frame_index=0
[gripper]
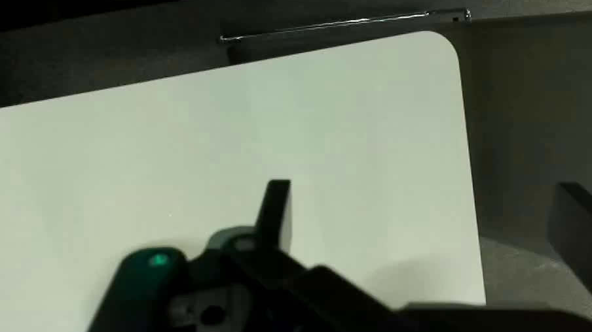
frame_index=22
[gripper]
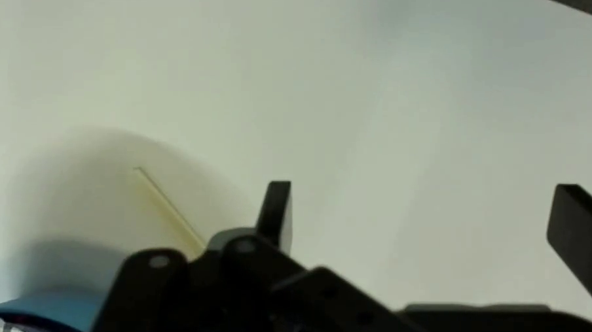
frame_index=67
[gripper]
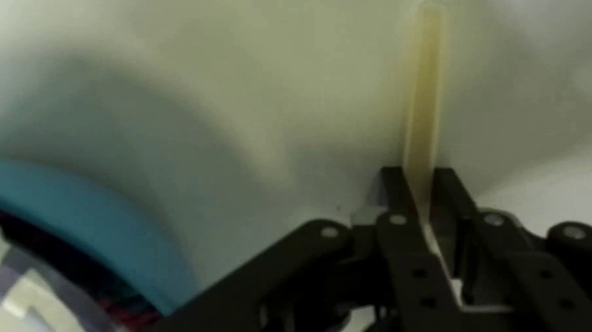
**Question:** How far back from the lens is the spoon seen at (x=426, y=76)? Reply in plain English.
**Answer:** Close to 158 mm.

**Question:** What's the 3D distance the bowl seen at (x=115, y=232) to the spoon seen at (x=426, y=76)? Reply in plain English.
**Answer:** They're about 108 mm apart.

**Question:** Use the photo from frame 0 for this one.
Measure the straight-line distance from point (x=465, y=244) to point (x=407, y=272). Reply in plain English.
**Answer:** It's about 84 mm.

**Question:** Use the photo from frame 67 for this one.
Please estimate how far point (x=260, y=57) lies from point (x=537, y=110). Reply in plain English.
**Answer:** The distance is about 98 mm.

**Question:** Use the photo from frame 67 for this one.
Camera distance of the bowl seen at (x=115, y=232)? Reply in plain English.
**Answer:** I'd estimate 140 mm.

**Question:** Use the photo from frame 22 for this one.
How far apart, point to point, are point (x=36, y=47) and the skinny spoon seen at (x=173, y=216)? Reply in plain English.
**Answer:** I get 148 mm.

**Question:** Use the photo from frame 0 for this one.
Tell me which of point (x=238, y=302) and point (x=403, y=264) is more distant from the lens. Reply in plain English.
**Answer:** The farther one is point (x=403, y=264).

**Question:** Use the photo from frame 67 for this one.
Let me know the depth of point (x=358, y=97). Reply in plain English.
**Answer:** Somewhere near 164 mm.

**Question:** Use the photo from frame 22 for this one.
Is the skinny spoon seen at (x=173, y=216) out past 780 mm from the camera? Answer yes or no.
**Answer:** no

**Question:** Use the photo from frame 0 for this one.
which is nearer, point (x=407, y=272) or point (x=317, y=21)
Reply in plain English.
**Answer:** Should be point (x=407, y=272).

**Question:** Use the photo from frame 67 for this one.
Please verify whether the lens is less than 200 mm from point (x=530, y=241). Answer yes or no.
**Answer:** yes

